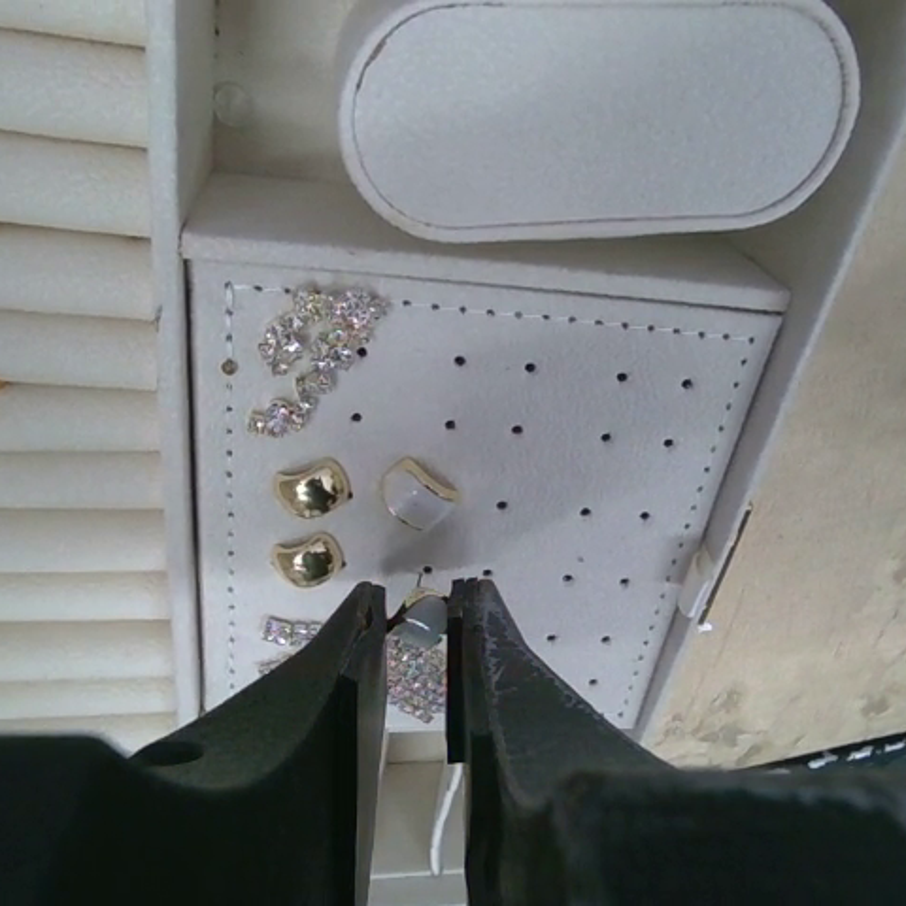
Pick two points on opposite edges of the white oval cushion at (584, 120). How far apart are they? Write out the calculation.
Actual span ≈ 7.0 cm
Edges: (340, 120), (852, 120)
Apparent span = 852 − 340 = 512 px
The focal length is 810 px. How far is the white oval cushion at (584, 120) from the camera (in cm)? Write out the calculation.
Distance = focal length × actual span / apparent span = 810 × 7.0 / 512 = 11.1 cm
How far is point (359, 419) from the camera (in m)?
0.139
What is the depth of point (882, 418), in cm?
25.5
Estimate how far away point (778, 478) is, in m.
0.263
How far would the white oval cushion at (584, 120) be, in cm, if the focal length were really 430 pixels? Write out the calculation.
Distance = focal length × actual span / apparent span = 430 × 7.0 / 512 = 5.9 cm
